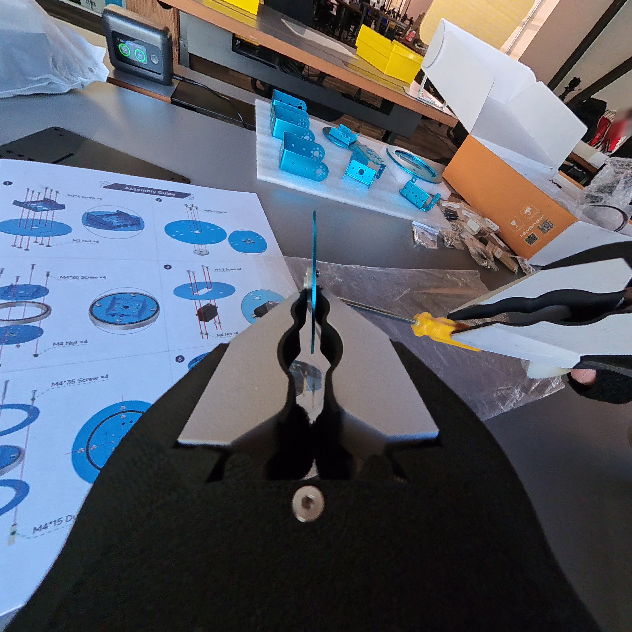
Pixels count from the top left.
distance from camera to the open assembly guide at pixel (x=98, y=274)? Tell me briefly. The depth is 182 mm.
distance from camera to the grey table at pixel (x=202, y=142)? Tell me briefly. The depth is 339 mm.
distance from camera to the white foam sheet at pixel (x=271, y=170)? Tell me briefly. The depth is 347 mm.
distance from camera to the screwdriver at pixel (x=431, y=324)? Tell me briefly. The depth is 183 mm.
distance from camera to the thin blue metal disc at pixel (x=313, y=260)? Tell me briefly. The depth is 124 mm.
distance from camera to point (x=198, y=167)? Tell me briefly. The depth is 303 mm.
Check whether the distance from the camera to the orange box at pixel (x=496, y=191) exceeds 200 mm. Yes.
